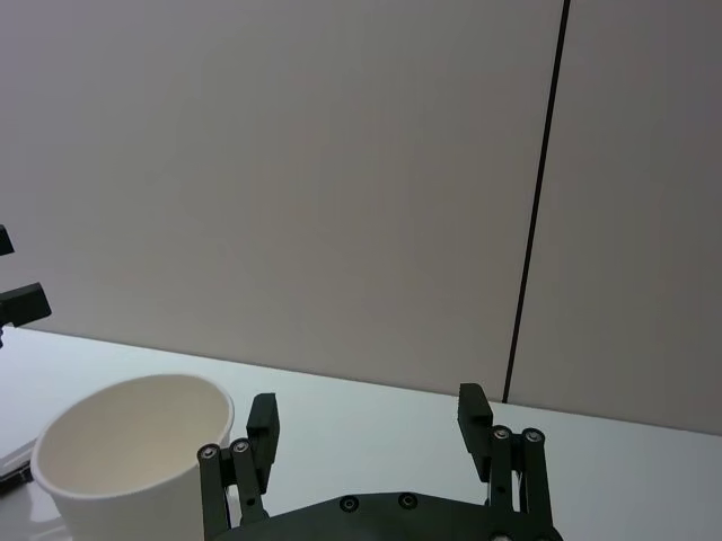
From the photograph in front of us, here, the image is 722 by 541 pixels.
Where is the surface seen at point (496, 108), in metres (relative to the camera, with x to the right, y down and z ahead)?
(0.103, -0.121, 0.330)

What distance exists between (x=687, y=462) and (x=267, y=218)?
0.41 meters

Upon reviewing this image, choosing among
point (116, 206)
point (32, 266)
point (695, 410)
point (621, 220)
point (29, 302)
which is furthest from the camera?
point (32, 266)

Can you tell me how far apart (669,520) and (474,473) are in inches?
5.34

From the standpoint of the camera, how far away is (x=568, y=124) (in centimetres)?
32.2

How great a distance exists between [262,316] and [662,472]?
374mm

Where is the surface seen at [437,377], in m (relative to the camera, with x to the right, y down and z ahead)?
(0.077, 0.104, 0.433)

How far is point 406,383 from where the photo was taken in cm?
44.5

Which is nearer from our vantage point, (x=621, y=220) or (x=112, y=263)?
(x=621, y=220)

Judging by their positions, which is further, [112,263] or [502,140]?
[112,263]

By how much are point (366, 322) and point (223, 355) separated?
17.2 centimetres

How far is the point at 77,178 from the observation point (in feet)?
1.48

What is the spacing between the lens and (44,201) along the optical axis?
47.2 centimetres

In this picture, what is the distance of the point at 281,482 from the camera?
341mm

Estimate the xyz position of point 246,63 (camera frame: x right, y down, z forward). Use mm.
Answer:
(-92, -172, 365)

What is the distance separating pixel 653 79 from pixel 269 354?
0.41 meters

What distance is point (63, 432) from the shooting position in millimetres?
226

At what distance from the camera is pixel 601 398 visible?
0.40 m

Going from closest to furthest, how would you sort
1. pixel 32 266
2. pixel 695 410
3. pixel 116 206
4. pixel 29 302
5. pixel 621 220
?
pixel 29 302 < pixel 621 220 < pixel 695 410 < pixel 116 206 < pixel 32 266

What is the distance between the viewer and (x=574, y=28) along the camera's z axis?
29.9cm

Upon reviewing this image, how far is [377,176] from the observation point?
1.223 feet

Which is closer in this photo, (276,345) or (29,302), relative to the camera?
(29,302)

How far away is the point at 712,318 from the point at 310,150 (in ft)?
1.15
